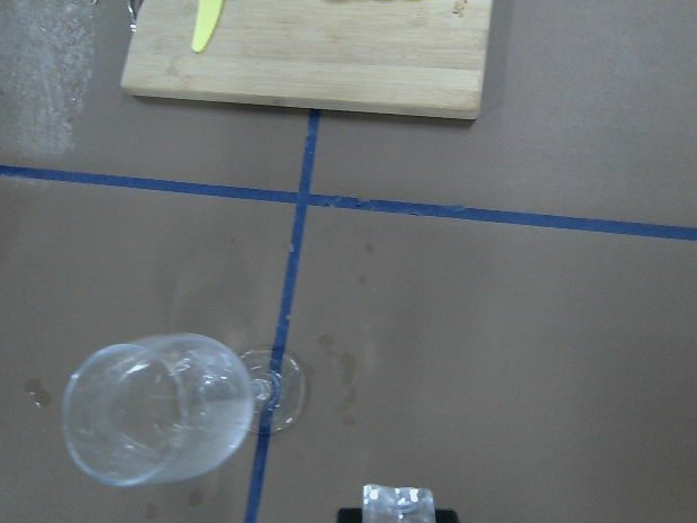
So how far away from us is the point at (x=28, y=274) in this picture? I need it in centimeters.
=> 48.6 centimeters
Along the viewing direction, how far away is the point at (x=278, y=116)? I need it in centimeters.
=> 47.2 centimeters
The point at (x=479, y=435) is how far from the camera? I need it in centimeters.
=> 39.2 centimeters
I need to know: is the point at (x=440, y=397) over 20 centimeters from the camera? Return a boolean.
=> True
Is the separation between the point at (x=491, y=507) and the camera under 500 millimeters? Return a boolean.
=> True
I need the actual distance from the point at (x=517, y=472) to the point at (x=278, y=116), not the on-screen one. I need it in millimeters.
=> 355 millimeters
